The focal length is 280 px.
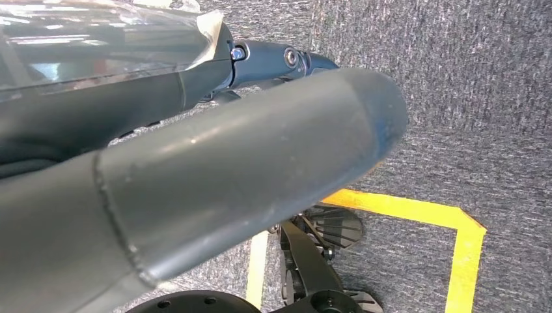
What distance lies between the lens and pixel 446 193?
213 mm

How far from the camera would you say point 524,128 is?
0.196 metres

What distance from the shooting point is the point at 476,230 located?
0.207 meters

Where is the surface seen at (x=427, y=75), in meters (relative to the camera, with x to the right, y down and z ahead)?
(0.116, -0.060, 0.215)

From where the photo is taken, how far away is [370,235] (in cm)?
23.2

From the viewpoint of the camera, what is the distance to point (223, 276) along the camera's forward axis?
0.910 ft

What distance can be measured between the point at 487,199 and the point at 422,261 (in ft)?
0.219

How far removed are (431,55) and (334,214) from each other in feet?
0.482

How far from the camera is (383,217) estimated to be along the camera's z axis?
22.8 centimetres

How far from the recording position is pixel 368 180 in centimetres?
23.1

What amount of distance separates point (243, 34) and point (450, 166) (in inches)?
8.24

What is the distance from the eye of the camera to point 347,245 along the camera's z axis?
0.771ft

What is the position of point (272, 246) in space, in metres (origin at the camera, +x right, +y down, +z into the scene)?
(-0.004, 0.085, 0.259)

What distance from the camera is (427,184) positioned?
217 mm

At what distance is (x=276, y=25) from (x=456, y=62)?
0.490ft

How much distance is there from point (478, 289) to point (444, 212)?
61mm

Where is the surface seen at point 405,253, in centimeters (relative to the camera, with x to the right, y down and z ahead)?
(10.3, 7.9, 22.3)

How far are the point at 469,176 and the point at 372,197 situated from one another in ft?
0.234
